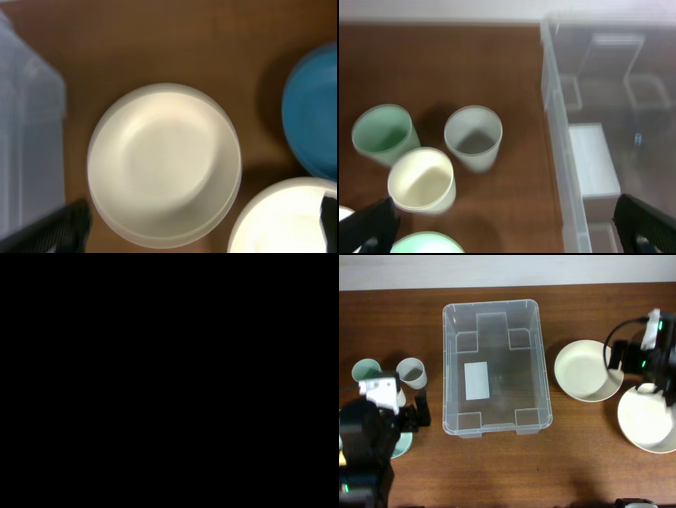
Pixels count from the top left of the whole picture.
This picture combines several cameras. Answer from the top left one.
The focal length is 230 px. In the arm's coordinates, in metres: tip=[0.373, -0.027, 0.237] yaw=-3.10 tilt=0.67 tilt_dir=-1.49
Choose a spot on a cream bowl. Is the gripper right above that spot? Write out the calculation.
Cream bowl: at (165, 163)
Going straight down, the gripper lands at: (207, 189)
Error right in the picture: about -0.062 m
Error up in the picture: about 0.038 m
Picture right, in the arm's axes = (cos(yaw), sin(yaw)) = (cos(-3.10), sin(-3.10)) = (-0.999, -0.042)
Picture up, in the arm's axes = (-sin(yaw), cos(yaw)) = (0.042, -0.999)
Move = error right * picture right + error up * picture up = -0.062 * (-0.999, -0.042) + 0.038 * (0.042, -0.999) = (0.064, -0.035) m
Goal = tip + move = (0.373, -0.027) + (0.064, -0.035) = (0.437, -0.062) m
Length of the move = sqrt(0.064^2 + (-0.035)^2) = 0.073 m
Lined up (within 0.02 m)? 0.073 >= 0.02, so no
